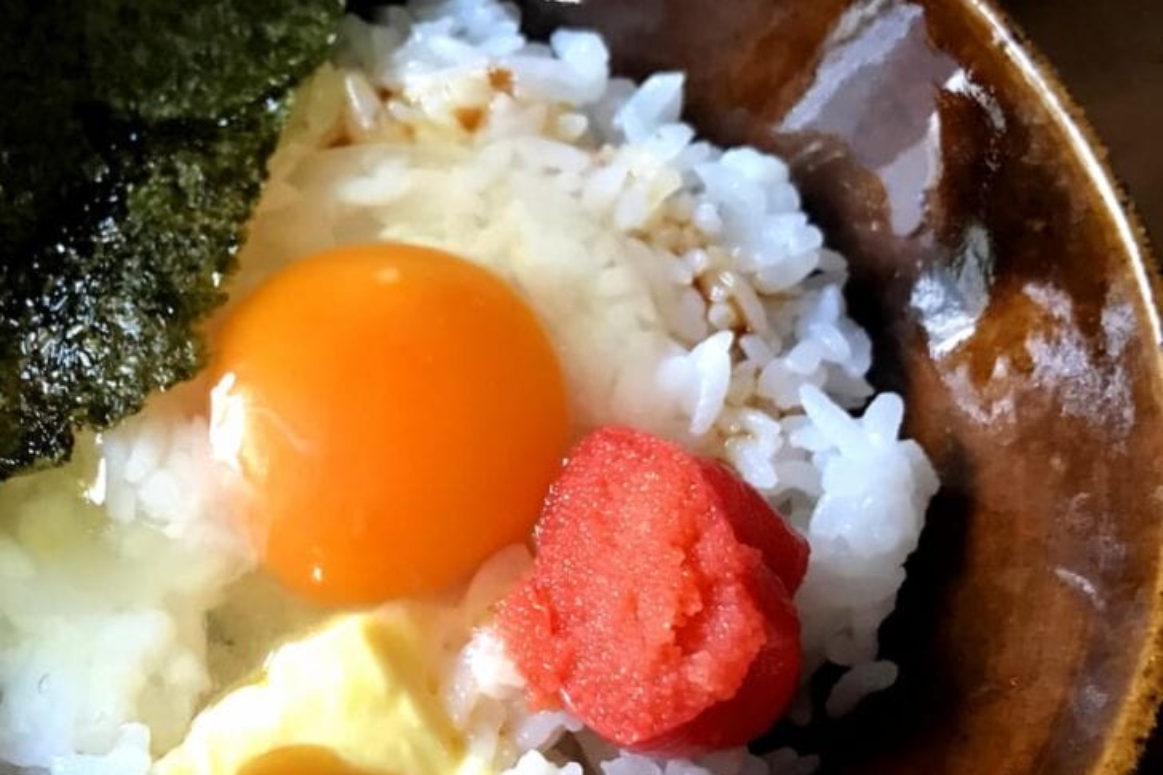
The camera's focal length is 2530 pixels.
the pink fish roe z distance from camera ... 25 cm.
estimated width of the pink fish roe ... 3 cm.
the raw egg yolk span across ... 4 cm.
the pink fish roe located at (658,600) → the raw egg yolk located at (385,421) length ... 4 cm.
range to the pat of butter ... 26 cm.
